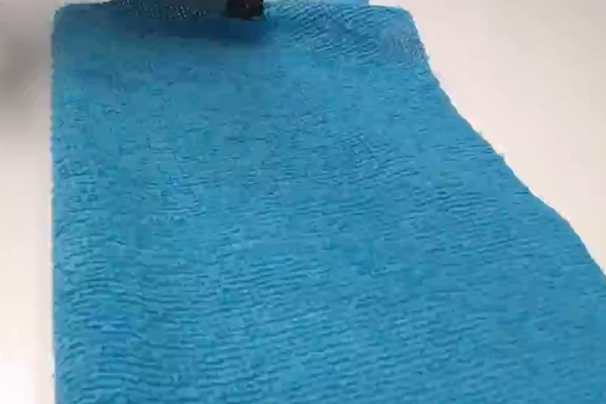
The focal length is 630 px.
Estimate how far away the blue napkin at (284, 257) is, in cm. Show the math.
True size ≈ 14.9 cm
Edge pixels: (54, 261), (587, 253)
Size in pixels = √((587 - 54)² + (261 - 253)²) = 533 px
Depth = focal length · true size / size in pixels = 630 · 14.9 / 533 = 17.6 cm
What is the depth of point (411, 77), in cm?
24.4
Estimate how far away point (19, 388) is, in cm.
14.2
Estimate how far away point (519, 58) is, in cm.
26.8
